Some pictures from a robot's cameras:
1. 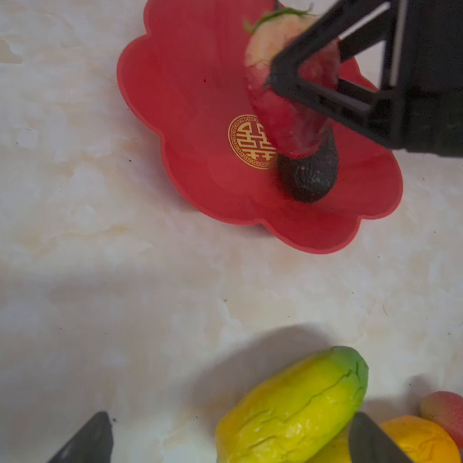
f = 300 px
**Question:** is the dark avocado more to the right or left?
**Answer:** Right

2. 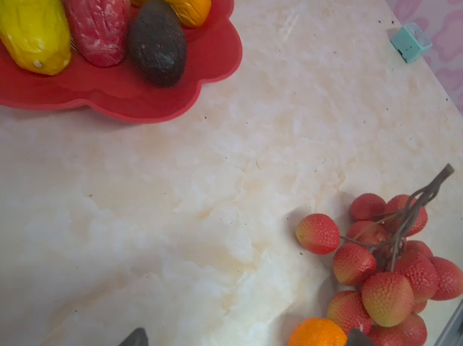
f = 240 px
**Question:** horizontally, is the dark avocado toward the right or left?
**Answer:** Left

